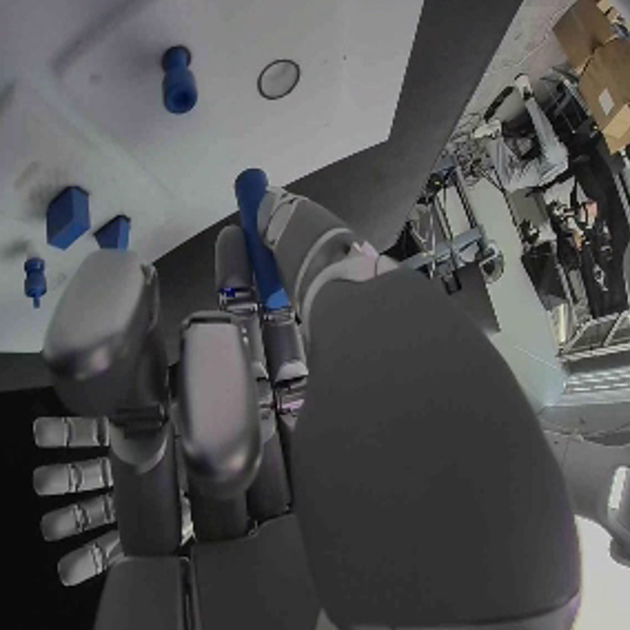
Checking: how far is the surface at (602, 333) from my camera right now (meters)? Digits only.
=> 2.19
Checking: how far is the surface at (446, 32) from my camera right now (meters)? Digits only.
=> 0.15
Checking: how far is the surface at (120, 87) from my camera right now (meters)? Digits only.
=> 0.09
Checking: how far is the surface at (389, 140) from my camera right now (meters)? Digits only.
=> 0.25
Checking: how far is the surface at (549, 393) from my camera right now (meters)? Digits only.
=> 2.75
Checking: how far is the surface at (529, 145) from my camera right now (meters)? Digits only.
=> 2.23
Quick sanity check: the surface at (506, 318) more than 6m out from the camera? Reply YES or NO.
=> NO
